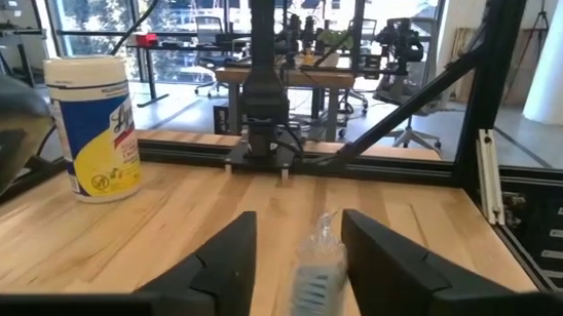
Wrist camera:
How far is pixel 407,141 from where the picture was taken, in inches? 119.3
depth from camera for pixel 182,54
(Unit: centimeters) 462.6
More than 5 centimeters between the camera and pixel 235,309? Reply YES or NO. YES
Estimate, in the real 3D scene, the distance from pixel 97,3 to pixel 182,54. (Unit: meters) 1.331
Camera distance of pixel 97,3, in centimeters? 446.6
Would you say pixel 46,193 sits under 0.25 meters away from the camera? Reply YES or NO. NO
